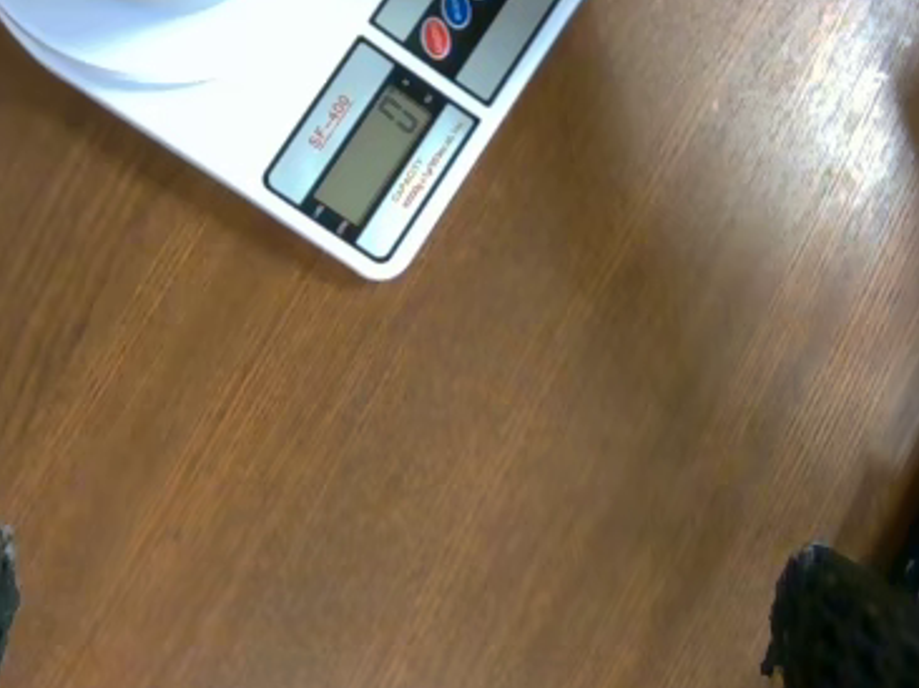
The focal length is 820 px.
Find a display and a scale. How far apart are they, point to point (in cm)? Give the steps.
Display: at (392, 126), depth ≈ 30.7 cm
Scale: at (325, 89), depth ≈ 30.3 cm
Gap across the image ≈ 2.8 cm
Depth gap = 30.7 - 30.3 = 0.4 cm
Straight-line distance = sqrt(gap across the image^2 + depth gap^2) = sqrt(2.8^2 + 0.4^2) = 2.8 cm
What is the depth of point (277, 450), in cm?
31.2
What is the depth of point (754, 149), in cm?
33.4
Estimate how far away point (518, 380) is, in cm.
32.0
